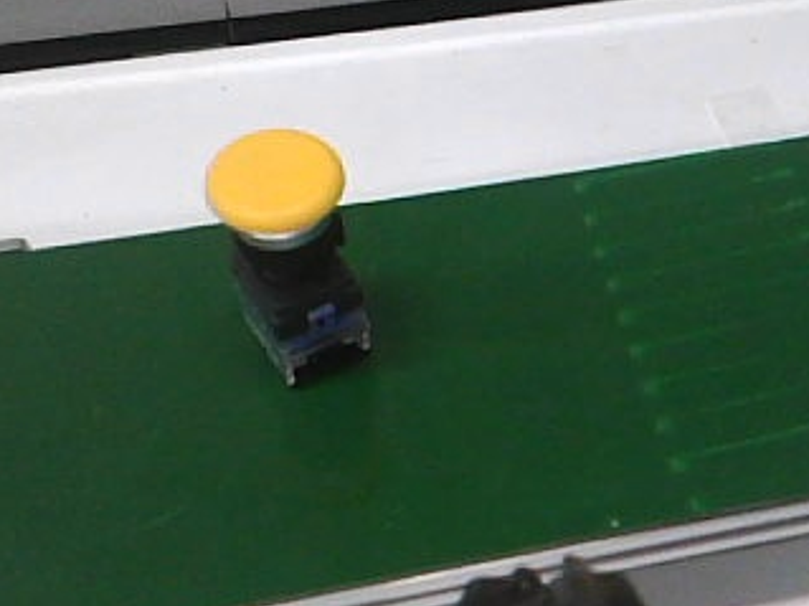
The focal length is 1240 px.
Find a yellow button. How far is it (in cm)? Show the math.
Location: (275, 181)
Edges: (206, 182), (343, 182)
Apparent size = 343 − 206 = 137 px
Actual size ≈ 3.6 cm
Distance from the camera = focal length × actual size ÷ apparent size = 1240 × 3.6 ÷ 137 = 32.6 cm
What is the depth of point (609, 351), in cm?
39.9
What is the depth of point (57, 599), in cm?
34.3
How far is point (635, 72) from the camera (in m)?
0.58
